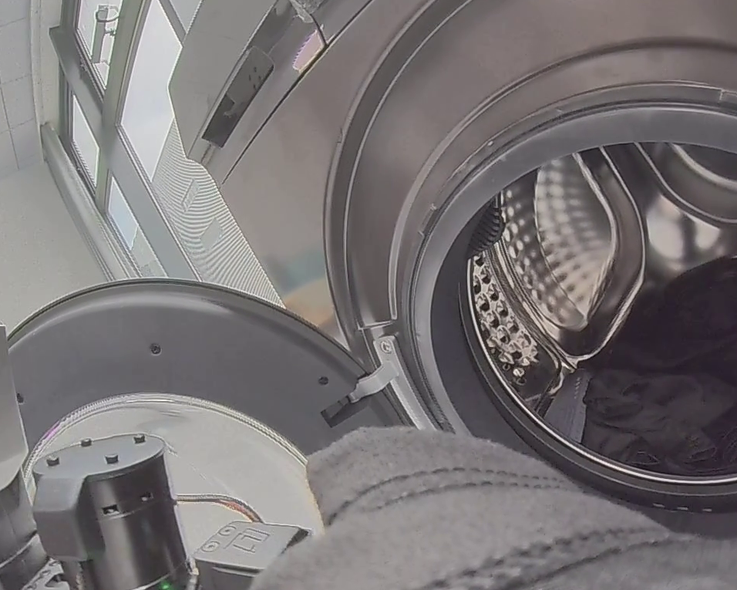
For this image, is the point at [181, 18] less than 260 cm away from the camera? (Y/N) Y
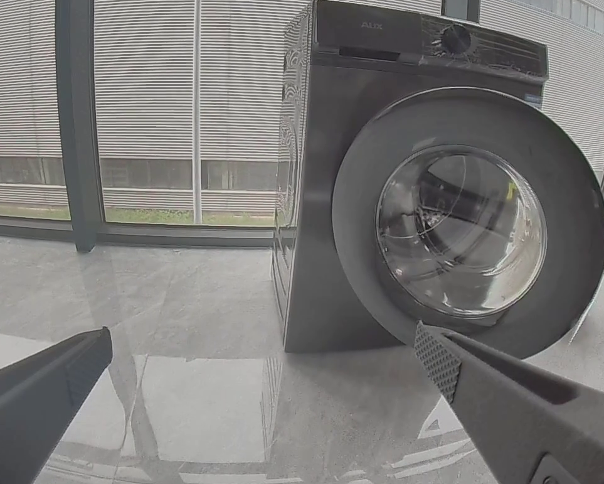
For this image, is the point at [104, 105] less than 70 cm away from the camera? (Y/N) N
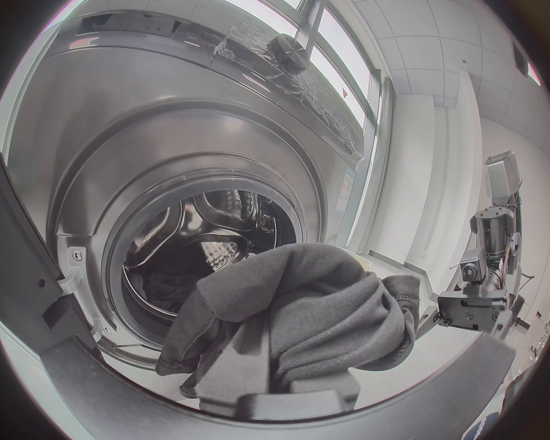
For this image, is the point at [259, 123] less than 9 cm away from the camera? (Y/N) N
